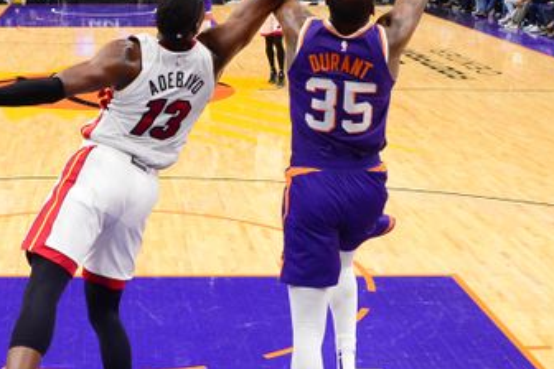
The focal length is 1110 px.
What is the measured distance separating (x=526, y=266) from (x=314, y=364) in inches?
139

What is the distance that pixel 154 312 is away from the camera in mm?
6241

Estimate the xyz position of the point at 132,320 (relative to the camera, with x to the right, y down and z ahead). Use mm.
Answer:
(-790, 748, 6098)

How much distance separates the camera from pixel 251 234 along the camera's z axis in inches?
308

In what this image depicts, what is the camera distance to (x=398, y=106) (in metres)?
13.0

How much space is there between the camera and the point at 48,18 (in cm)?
2055

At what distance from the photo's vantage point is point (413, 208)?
8719 mm

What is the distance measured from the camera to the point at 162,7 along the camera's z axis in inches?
160

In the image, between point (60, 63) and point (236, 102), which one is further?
point (60, 63)

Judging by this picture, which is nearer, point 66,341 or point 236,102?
point 66,341

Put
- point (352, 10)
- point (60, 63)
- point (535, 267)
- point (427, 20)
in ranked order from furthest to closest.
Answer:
point (427, 20)
point (60, 63)
point (535, 267)
point (352, 10)

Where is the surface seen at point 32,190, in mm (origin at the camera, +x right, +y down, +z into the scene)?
(-1934, 49, 8691)

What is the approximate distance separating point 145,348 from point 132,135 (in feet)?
6.24

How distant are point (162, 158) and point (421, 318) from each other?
2589mm

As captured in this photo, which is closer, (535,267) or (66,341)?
(66,341)

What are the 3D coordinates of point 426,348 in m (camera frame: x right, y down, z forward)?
(0.76, 0.85, 5.95)

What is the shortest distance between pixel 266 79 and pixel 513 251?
7051 mm

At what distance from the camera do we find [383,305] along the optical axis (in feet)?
21.4

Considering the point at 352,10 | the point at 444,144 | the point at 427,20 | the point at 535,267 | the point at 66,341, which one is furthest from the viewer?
the point at 427,20

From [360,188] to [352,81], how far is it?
1.34 feet

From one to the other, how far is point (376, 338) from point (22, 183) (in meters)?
3.92

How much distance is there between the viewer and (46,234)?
3970 mm

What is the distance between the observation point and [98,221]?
13.3 feet
